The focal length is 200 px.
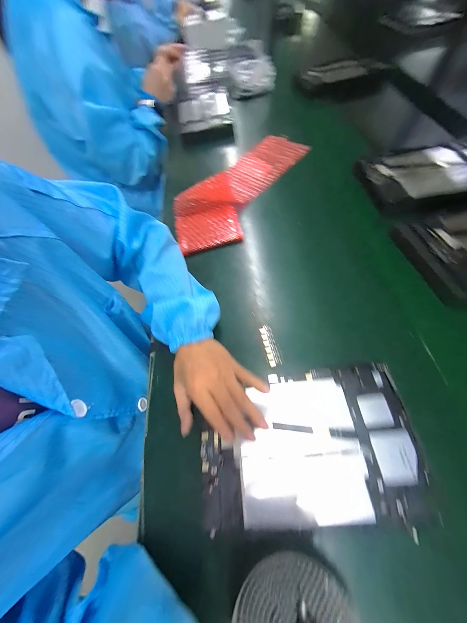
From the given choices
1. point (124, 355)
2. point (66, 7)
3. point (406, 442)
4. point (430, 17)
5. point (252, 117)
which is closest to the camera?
point (406, 442)

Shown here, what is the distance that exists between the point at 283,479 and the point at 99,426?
8.61 inches

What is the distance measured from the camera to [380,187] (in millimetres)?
368

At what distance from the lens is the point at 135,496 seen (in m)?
0.287

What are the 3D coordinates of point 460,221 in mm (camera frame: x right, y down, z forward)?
(362, -143, 320)

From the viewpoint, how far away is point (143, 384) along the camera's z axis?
315 millimetres

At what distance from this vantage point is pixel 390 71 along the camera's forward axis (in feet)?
1.940

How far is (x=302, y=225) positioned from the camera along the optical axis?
0.576m

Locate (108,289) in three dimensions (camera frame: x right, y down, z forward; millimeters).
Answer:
(-160, -29, 258)

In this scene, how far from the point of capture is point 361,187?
1.359 ft

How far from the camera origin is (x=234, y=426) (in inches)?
9.32

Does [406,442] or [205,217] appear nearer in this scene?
[406,442]

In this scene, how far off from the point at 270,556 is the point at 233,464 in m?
0.082

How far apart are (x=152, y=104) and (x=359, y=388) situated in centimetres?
82.7

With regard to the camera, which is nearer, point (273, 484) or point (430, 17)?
point (273, 484)

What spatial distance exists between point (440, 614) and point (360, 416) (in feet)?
0.622

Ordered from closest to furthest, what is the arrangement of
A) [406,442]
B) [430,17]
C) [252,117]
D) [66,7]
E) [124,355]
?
[406,442] < [124,355] < [66,7] < [252,117] < [430,17]

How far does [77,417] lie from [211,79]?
3.209 feet

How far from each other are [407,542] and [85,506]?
14.85 inches

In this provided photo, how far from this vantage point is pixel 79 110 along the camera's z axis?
42.4cm

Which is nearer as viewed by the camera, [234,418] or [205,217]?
[234,418]

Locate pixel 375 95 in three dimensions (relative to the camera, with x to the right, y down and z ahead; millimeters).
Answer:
(412, -625, 580)

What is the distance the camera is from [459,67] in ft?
2.376
